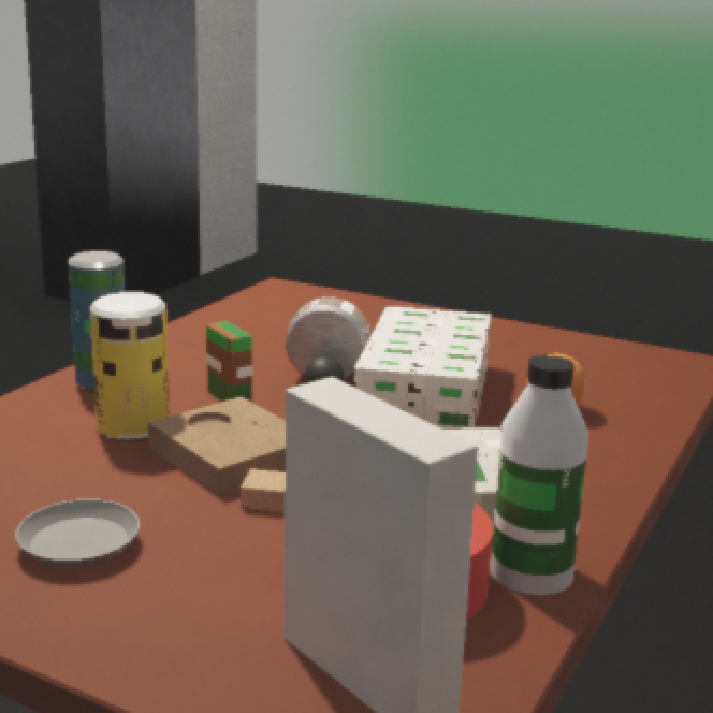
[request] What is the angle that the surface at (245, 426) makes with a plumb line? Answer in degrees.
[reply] 90
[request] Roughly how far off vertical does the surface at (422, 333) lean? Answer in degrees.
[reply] 90
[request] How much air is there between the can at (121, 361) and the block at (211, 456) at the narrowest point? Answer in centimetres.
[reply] 1.1
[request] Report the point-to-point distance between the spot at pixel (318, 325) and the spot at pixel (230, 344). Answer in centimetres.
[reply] 10.8
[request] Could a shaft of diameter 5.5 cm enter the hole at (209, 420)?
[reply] no
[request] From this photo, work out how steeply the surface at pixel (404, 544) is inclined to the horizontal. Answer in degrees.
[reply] 90
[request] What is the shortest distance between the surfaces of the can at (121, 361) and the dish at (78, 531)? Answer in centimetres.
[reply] 13.1
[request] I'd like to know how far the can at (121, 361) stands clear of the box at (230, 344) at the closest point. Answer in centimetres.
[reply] 6.6
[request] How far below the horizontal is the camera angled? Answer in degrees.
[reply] 20
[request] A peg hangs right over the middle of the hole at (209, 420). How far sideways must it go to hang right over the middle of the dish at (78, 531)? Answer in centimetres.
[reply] 19.1
